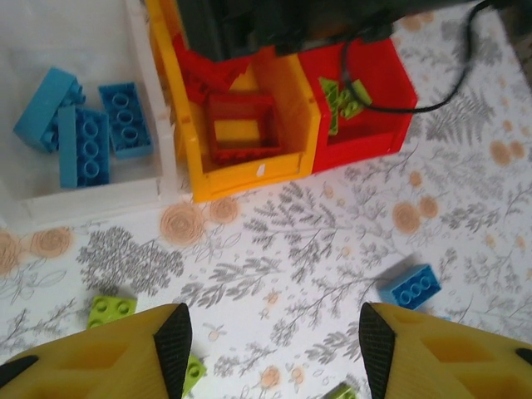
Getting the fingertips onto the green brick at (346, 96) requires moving 3.4 inches right, 0.7 inches up and 12.5 inches forward.
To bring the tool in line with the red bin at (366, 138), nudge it right.
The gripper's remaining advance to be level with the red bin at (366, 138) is 10.4 inches.
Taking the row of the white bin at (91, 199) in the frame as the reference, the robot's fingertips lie below it.
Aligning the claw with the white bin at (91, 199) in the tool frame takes 5.3 inches left and 1.3 inches down.
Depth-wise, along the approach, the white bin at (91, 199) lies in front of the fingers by 5.9 inches.
